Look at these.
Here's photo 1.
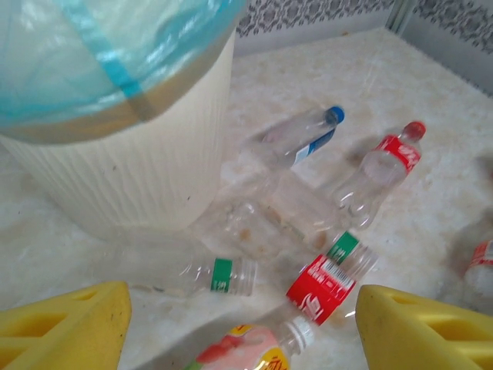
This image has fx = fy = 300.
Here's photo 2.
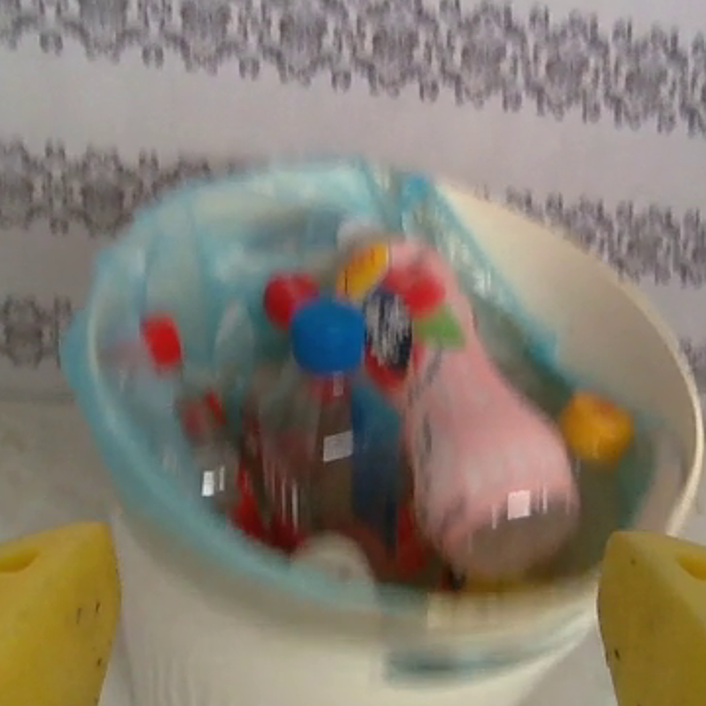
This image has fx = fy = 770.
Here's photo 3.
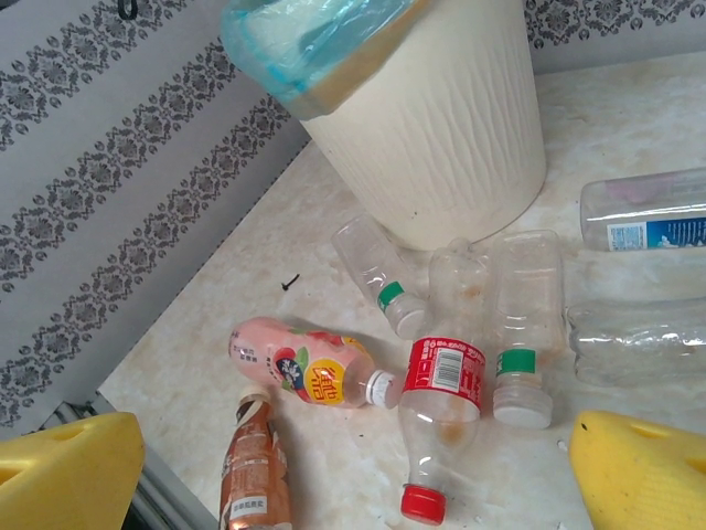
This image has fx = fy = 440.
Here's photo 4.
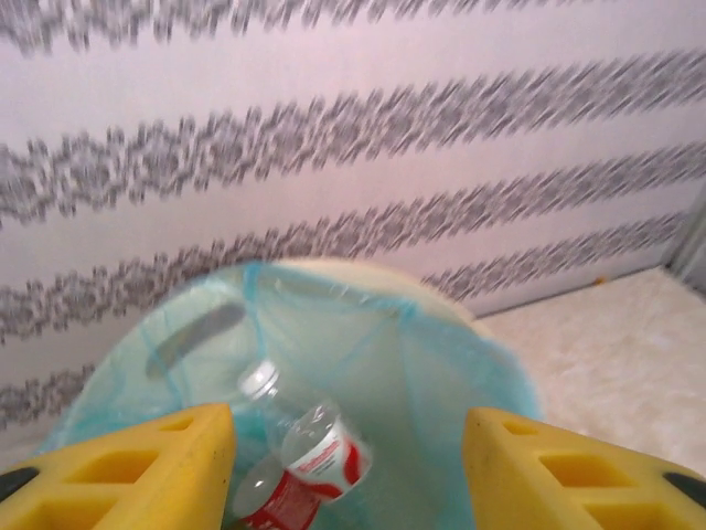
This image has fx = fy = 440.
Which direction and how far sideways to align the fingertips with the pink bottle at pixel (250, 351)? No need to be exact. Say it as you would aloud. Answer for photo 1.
Right: six millimetres
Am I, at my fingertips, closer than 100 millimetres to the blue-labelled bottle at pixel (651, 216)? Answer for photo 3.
No
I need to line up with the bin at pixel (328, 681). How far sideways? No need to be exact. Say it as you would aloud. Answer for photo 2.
Left: ten millimetres
